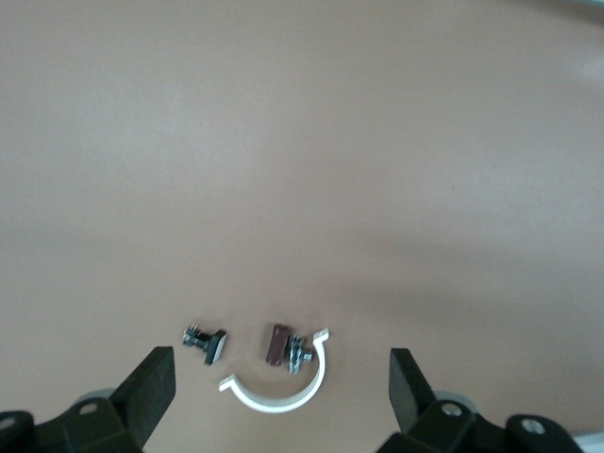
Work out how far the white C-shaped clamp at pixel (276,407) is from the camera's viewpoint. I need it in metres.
0.601 m

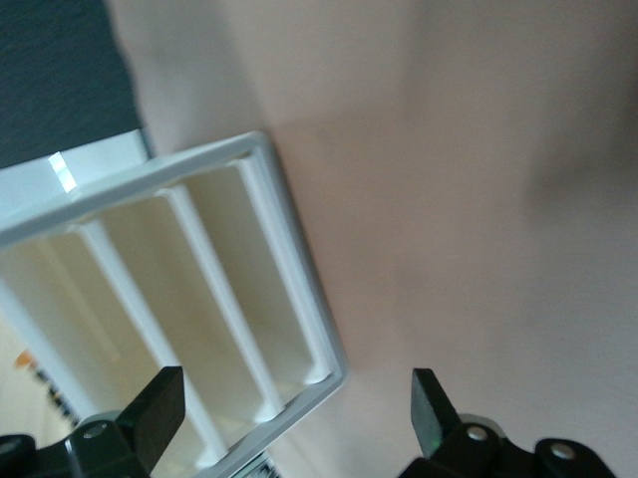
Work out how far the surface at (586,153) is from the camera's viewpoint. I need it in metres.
0.145 m

